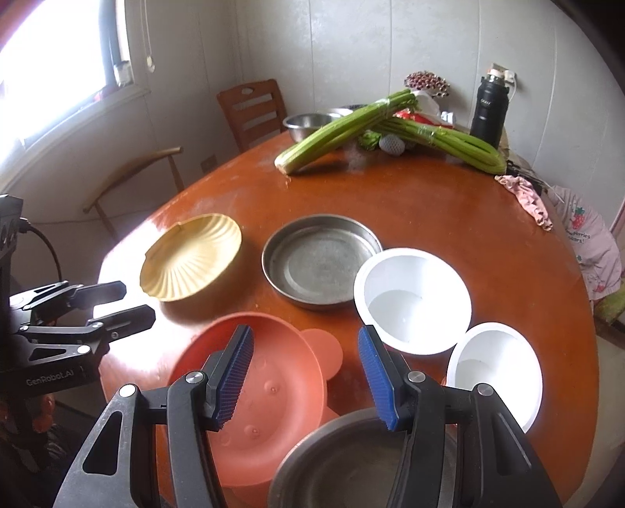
Does point (x=202, y=141) fall at a range of less than 180 centimetres from the camera? (Y/N)
Y
Which is nearest the camera out of point (x=201, y=324) and point (x=361, y=165)? Answer in a sentence.
From the camera's viewpoint, the closer of point (x=201, y=324) and point (x=361, y=165) is point (x=201, y=324).
how far away is point (x=431, y=264) from the camera in this shot
Answer in a sentence.
The camera depth at point (x=431, y=264) is 22.2 centimetres.
Is it point (x=295, y=81) or point (x=252, y=192) that's farther from the camera? Answer in a sentence.
Between point (x=295, y=81) and point (x=252, y=192), the object deeper in the scene is point (x=295, y=81).
How far off is point (x=309, y=159) from whoever took this picture? Answer in a sentence.
In camera coordinates, point (x=309, y=159) has a depth of 43.2 centimetres.
Report the point-to-point distance between point (x=295, y=81) and point (x=202, y=141). Answer in a sentence.
The segment joining point (x=295, y=81) and point (x=202, y=141) has a length of 59.7 centimetres.
Can you estimate how far point (x=201, y=324) is from point (x=431, y=264)? Answer in a sentence.
Taking depth into account, point (x=431, y=264) and point (x=201, y=324) are 25.1 centimetres apart.
